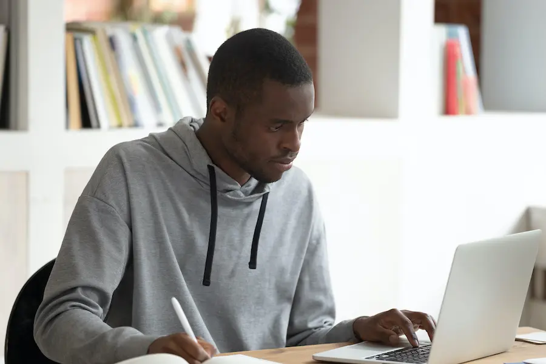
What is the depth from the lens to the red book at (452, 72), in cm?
502.3
